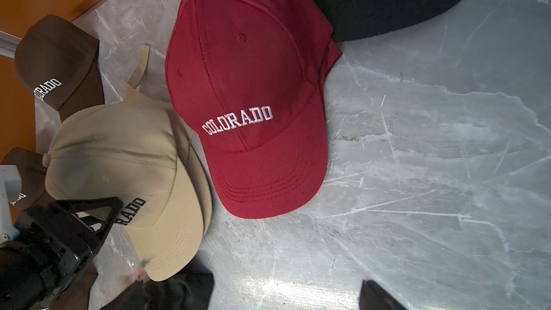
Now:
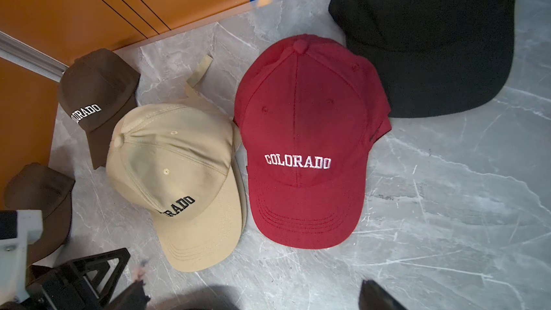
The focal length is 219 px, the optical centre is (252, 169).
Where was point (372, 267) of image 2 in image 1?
[336, 218]
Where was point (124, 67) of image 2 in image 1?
[78, 34]
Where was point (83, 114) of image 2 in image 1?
[44, 91]
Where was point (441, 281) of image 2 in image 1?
[412, 227]
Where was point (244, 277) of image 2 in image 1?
[213, 239]
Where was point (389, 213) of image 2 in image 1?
[355, 156]
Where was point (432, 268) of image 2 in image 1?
[401, 213]
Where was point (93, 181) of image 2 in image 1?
hidden
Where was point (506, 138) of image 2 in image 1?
[498, 42]
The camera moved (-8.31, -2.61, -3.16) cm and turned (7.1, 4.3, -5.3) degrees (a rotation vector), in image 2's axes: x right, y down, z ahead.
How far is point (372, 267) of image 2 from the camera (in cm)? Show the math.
Match in image 1: (336, 218)
Lens distortion: small, but non-square pixels can throw off triangulation
Estimated depth ≈ 28.3 cm
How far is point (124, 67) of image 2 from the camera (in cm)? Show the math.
Match in image 1: (78, 34)
Lens distortion: small, but non-square pixels can throw off triangulation
Estimated depth ≈ 47.4 cm
